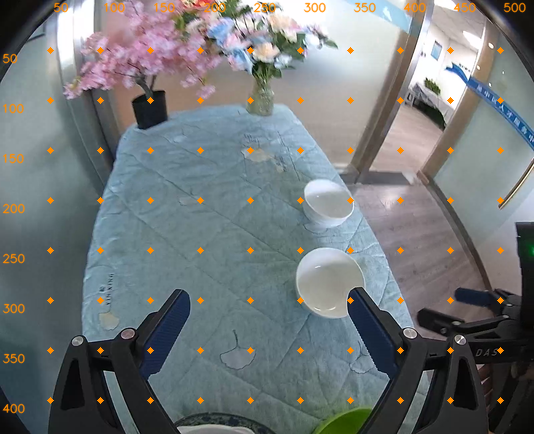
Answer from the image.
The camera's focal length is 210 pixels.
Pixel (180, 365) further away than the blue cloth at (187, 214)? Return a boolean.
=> False
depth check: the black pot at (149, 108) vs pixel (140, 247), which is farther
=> The black pot at (149, 108).
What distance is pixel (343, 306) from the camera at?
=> 30.2 cm.
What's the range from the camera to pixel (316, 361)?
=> 25.1 cm.
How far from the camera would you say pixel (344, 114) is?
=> 89.4 cm.
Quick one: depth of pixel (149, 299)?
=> 27.4 cm.
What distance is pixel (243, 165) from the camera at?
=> 46.3 cm.
